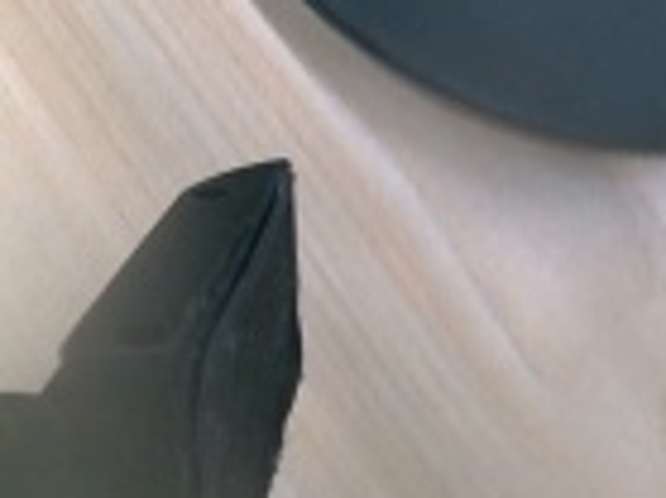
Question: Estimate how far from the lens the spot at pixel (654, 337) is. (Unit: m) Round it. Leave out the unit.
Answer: 0.16

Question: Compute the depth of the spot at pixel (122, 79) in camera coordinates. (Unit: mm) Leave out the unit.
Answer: 172

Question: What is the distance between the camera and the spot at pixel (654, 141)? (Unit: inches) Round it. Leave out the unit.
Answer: 6

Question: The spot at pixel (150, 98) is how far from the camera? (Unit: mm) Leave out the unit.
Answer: 172

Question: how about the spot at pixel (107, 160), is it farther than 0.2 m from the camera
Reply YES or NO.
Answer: NO

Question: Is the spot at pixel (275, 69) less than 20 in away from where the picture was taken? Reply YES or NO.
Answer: YES

